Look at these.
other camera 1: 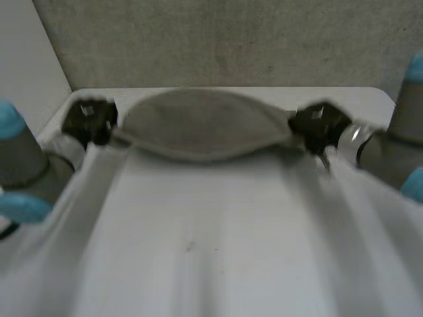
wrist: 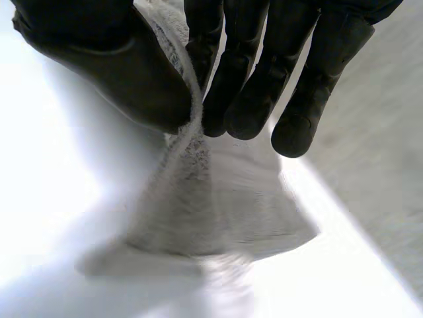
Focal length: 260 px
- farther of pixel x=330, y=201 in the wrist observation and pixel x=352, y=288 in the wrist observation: pixel x=330, y=201 in the wrist observation
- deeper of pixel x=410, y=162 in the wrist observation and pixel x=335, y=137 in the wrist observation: pixel x=335, y=137 in the wrist observation
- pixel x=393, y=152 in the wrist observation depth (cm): 49.4
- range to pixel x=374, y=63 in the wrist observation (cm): 49.6
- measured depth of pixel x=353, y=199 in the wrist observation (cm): 54.9
